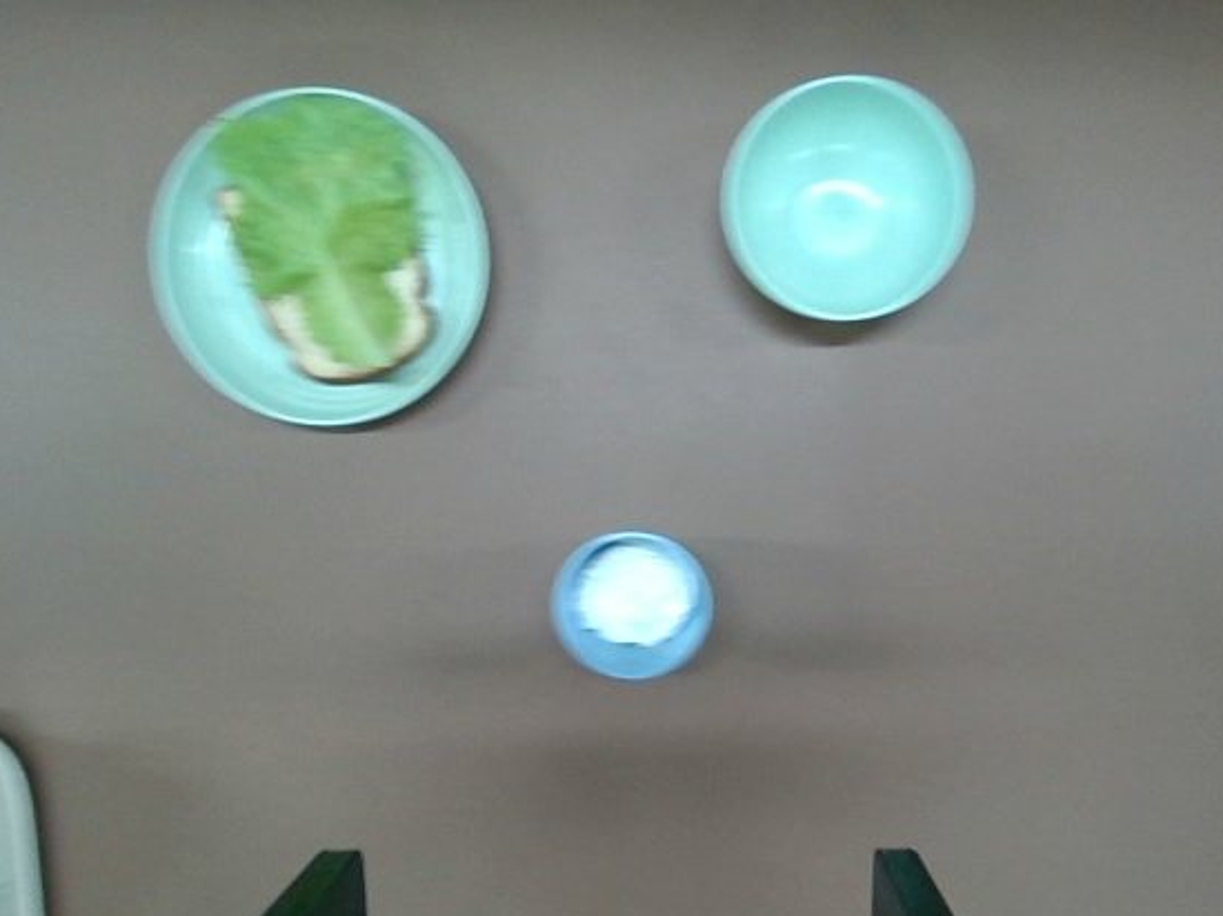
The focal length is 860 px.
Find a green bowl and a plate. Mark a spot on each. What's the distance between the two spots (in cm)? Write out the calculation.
Green bowl: pixel (850, 183), depth ≈ 51.6 cm
Plate: pixel (212, 312), depth ≈ 53.1 cm
Difference in the image plane ≈ 39.9 cm
Depth difference = 53.1 - 51.6 = 1.5 cm
Straight-line distance = √(difference in the image plane² + depth difference²) = √(39.9² + 1.5²) = 39.9 cm
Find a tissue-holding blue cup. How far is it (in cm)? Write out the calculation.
Location: (632, 599)
Opposite edges: (550, 605), (712, 605)
Apparent size = 712 - 550 = 162 px
Real size ≈ 10.0 cm
Depth = focal length · real size / apparent size = 860 · 10.0 / 162 = 53.1 cm
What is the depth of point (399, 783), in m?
0.572
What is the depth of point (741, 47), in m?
0.523
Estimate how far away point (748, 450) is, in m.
0.546
